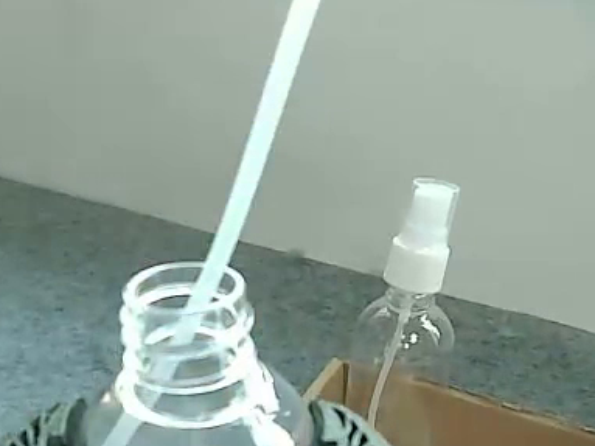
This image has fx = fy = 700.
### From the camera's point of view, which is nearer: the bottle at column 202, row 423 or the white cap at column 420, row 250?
bottle

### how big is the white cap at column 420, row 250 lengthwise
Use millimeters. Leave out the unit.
44

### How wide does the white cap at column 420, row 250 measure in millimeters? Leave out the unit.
17

